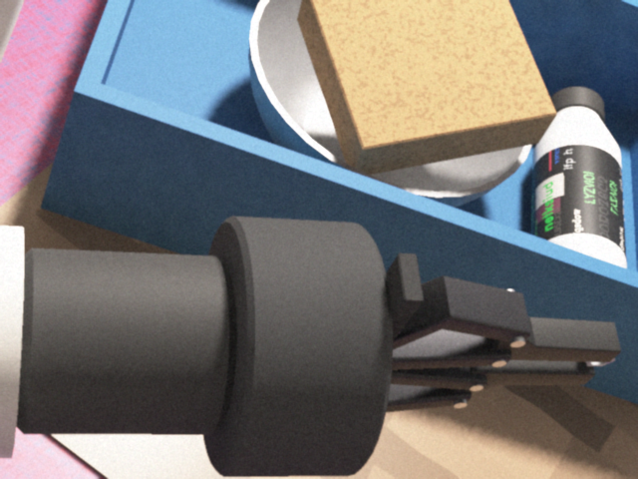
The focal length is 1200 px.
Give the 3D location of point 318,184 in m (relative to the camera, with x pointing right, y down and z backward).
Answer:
(0.000, -0.022, -0.479)

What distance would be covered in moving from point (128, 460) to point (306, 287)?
151 millimetres

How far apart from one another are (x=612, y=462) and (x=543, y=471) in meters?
0.038

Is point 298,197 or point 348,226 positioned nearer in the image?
point 348,226

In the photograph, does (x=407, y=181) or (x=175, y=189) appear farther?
(x=407, y=181)

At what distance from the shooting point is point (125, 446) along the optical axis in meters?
0.461

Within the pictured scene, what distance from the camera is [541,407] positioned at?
0.545 m

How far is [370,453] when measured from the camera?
357mm

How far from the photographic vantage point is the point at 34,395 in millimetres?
334

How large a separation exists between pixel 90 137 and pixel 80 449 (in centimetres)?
12.2

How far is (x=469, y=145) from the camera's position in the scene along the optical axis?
0.525 meters

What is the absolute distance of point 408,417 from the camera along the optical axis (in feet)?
1.693

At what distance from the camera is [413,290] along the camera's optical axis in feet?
1.125

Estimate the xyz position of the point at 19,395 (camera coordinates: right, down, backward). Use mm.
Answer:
(-84, 44, -336)

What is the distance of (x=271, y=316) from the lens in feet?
1.109

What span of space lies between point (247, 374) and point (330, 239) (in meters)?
0.051

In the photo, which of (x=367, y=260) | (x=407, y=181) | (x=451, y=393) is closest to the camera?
(x=367, y=260)

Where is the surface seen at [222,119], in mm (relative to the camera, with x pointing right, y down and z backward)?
(-46, -58, -576)

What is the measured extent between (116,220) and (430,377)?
0.180m

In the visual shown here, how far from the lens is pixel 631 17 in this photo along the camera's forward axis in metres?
0.634

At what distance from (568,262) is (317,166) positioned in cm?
11.2

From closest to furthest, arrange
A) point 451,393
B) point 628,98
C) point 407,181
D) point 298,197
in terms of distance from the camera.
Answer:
1. point 451,393
2. point 298,197
3. point 407,181
4. point 628,98
